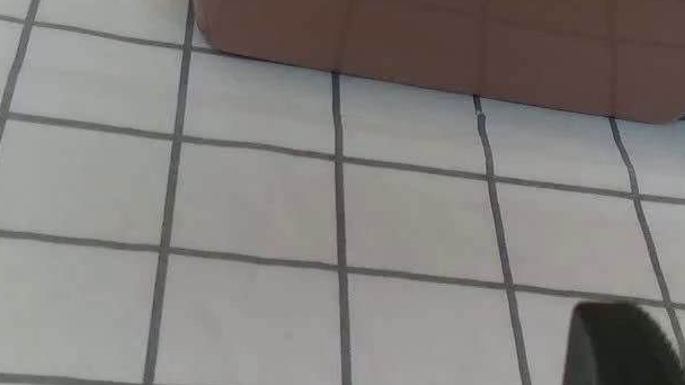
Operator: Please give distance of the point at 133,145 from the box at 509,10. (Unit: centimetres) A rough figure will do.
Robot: The distance is about 11 cm.
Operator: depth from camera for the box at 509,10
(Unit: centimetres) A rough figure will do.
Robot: Depth: 28 cm.
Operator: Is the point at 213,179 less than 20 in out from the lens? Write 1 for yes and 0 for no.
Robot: 1
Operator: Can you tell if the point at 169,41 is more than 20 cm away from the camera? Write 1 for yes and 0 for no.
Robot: 1
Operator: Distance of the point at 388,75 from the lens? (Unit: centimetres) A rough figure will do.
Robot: Maybe 32 cm.
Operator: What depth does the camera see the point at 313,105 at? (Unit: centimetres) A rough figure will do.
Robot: I'd estimate 32 cm.
